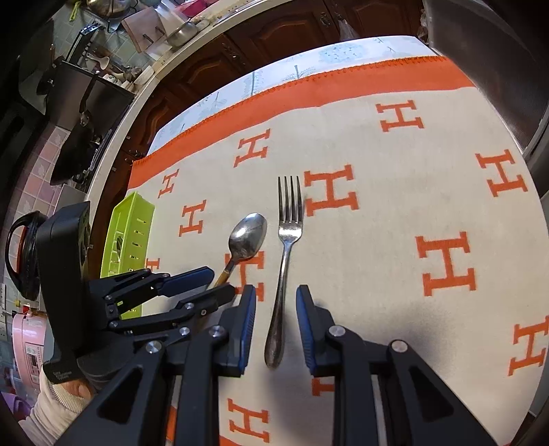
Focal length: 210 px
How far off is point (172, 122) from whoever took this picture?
44.0 centimeters.
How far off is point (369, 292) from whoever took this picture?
13.7 centimeters.
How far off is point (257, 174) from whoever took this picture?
22.0 centimeters.
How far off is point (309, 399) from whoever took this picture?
12.9 centimeters.
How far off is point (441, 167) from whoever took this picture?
13.0 centimeters.
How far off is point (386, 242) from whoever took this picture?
14.1 centimeters.
